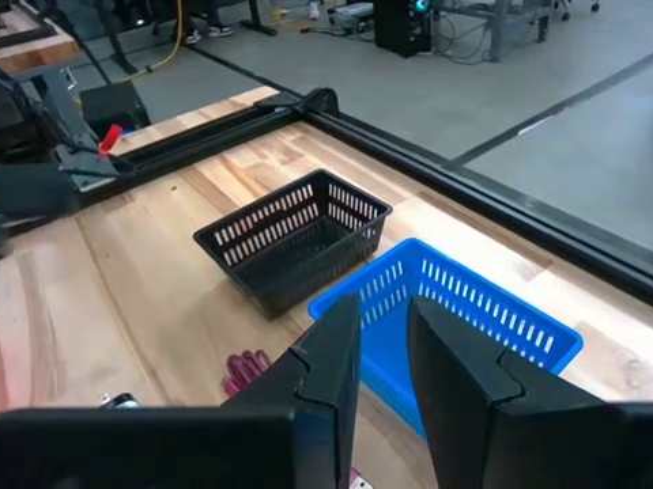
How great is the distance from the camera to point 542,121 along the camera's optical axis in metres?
2.384

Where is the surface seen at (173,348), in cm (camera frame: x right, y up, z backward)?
(-13.0, -8.9, -38.5)

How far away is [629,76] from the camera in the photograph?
2.686 m

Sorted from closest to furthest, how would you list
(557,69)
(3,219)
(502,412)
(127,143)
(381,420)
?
1. (502,412)
2. (3,219)
3. (381,420)
4. (127,143)
5. (557,69)

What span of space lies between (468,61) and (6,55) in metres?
2.851

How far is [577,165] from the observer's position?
2.029 metres

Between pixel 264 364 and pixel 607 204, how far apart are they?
1907 mm

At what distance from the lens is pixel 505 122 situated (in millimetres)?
2424

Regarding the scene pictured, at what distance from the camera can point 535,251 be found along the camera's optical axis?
41.6 centimetres

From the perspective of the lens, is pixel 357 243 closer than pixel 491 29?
Yes

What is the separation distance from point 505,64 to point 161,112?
2418mm

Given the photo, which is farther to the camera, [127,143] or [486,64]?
[486,64]

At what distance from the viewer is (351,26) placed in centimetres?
401.7

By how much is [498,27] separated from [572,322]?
3.285 meters

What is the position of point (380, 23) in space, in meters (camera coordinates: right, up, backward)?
(0.430, 1.757, -3.477)

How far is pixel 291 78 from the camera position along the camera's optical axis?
332.5cm

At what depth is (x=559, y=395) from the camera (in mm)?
60
